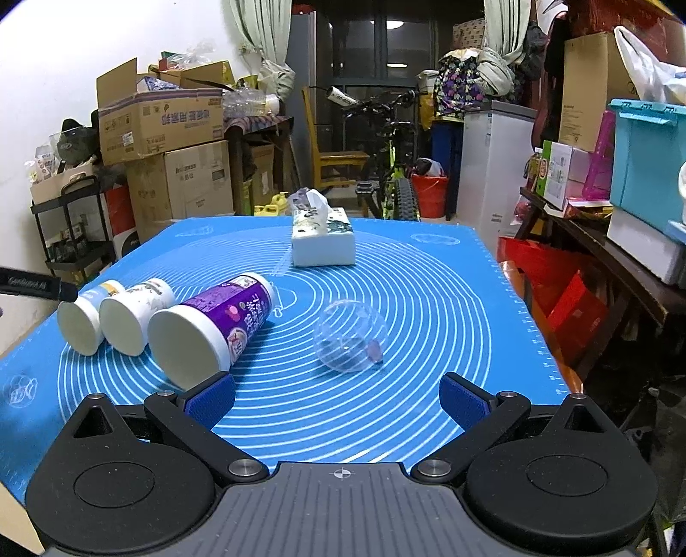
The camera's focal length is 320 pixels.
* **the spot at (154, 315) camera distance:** 22.6 cm
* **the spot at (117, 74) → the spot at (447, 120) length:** 182.1 cm
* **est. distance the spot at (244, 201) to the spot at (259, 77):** 94.1 cm
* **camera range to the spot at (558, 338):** 71.7 cm
